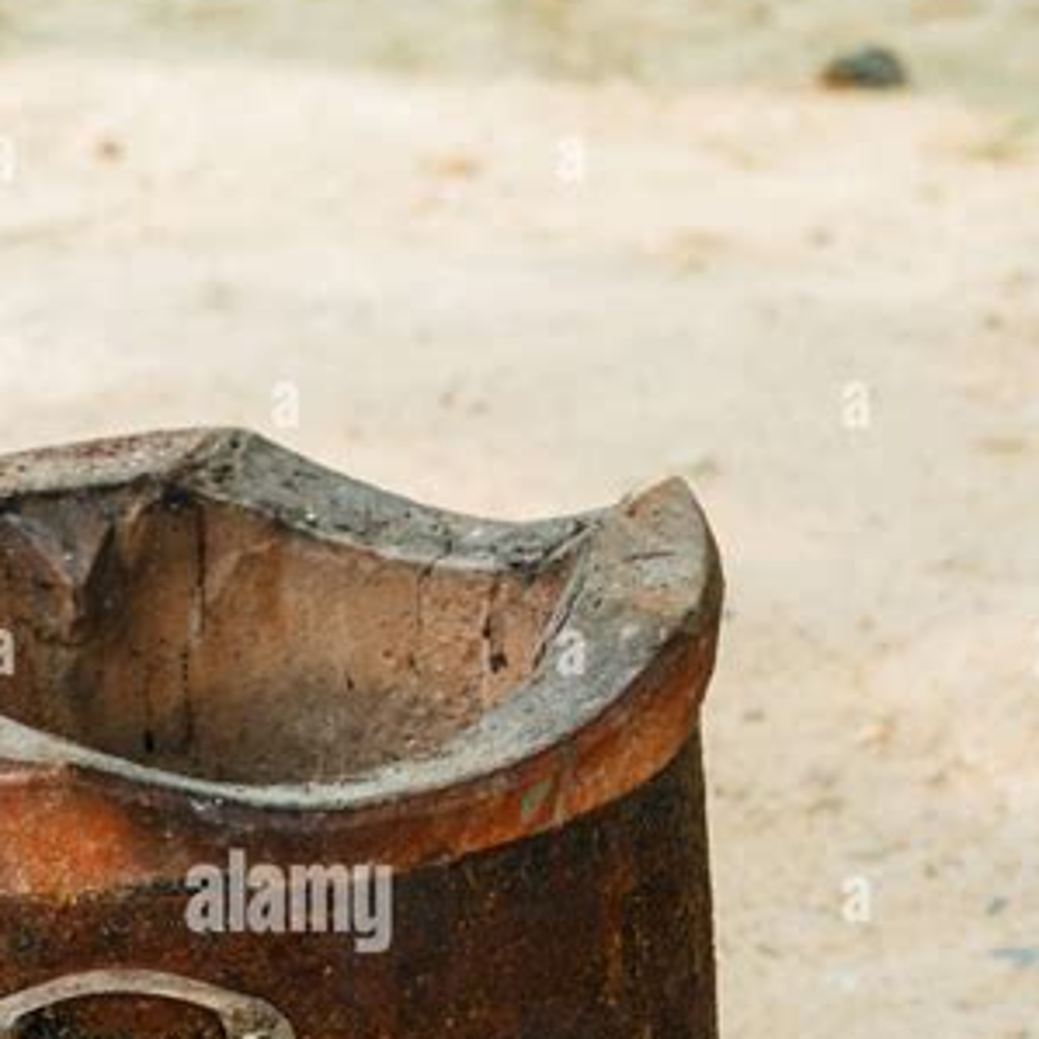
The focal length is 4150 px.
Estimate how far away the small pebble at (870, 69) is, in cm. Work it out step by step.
Edges: (818, 75), (910, 75)
Actual size ≈ 18.7 cm
Size in the image = 910 − 818 = 92 px
Distance = focal length × actual size / size in the image = 4150 × 18.7 / 92 = 843.5 cm
